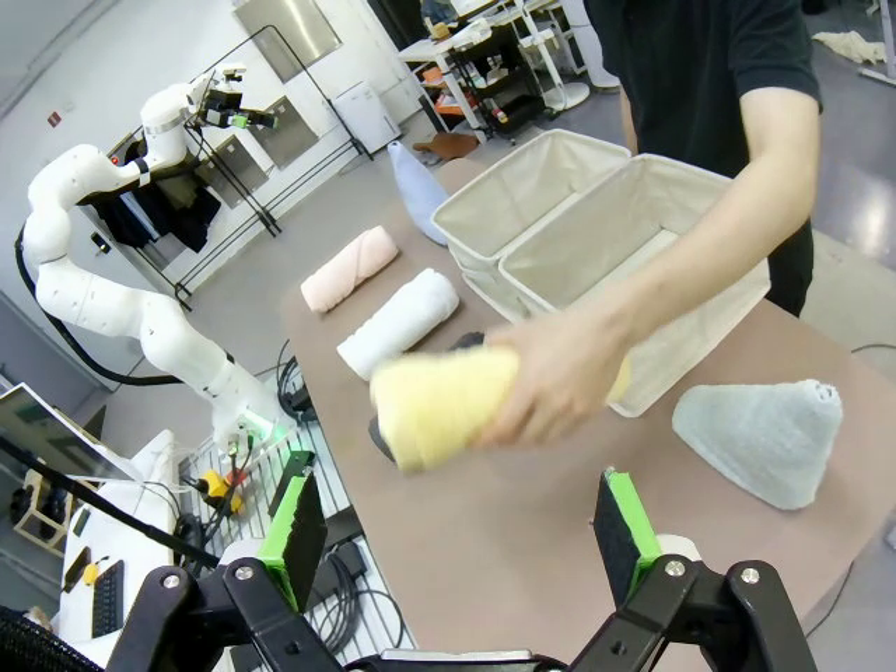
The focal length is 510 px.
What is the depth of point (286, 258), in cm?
366.8
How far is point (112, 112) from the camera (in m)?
3.160
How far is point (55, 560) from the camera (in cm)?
238.4
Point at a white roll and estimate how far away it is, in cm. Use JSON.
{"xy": [424, 301], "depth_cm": 79.9}
